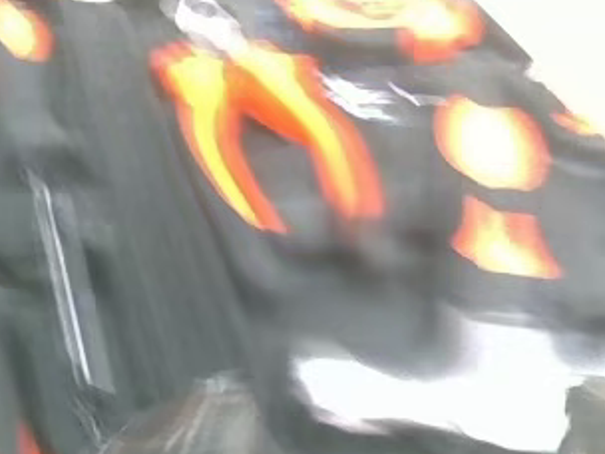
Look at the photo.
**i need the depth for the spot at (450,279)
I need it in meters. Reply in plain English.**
Roughly 0.201 m.

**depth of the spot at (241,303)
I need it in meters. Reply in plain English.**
Close to 0.197 m.

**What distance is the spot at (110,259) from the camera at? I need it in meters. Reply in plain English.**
Roughly 0.207 m.

